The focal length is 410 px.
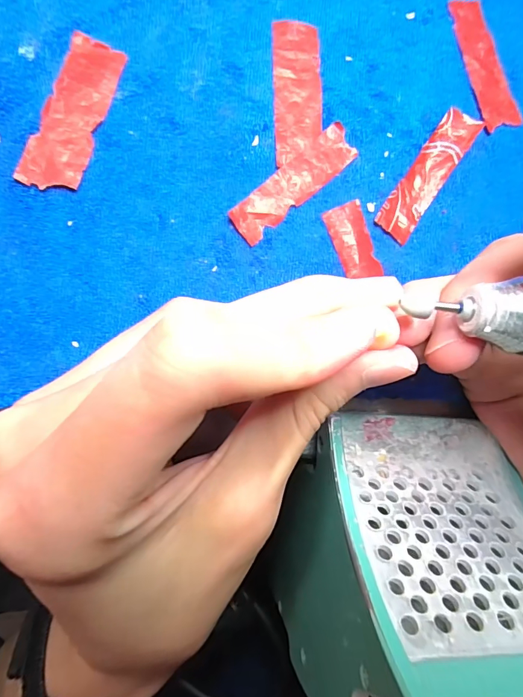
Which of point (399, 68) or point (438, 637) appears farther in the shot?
point (399, 68)

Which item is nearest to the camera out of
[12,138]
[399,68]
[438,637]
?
[438,637]

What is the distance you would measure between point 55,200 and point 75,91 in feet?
0.131

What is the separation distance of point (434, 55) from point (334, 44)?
0.150 ft

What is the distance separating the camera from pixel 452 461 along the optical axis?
0.162 meters

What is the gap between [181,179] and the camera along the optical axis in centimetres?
15.5

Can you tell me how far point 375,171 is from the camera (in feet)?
0.553

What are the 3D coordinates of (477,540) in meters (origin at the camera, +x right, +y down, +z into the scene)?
(0.073, 0.065, 0.138)

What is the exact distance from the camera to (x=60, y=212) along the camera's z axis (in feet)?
0.480

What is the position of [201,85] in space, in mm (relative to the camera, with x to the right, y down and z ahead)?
(-23, -101, 157)

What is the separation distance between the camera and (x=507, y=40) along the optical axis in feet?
0.590

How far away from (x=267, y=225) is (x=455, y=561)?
0.134 metres

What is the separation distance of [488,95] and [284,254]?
0.116m

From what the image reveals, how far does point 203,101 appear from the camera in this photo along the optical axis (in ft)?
0.514

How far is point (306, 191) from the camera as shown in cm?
16.2

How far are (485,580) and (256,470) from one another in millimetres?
84

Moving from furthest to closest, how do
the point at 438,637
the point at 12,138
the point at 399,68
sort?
the point at 399,68, the point at 12,138, the point at 438,637

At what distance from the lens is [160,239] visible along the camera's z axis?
15.3 cm

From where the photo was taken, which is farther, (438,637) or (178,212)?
(178,212)

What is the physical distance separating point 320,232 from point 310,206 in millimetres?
11

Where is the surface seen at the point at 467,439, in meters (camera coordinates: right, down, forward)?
(0.083, 0.037, 0.165)

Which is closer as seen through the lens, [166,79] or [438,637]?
[438,637]

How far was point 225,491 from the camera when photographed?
0.105 meters
